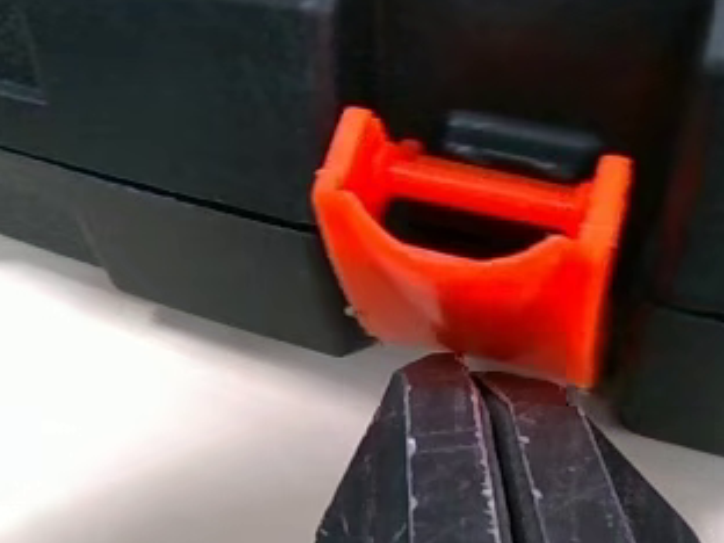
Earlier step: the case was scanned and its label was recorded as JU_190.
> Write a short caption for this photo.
A robot gripper reaches toward the orange latch of a black case.
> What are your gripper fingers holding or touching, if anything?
Possibly touching the orange latch's lower edge
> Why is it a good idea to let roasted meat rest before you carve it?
Resting helps the meat hold on to its juices, so less runs out when it is carved.
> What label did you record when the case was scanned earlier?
The label recorded for the case was JU_190.
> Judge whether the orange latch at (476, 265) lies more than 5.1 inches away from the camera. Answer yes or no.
no
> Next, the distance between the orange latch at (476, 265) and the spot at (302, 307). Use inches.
approximately 1.6 inches
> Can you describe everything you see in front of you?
A black plastic case or box with a bright orange latch on its side sits on a pale surface. My dark, scratched gripper fingers come in from the bottom of the view, with their tips close together near the lower edge of the latch.
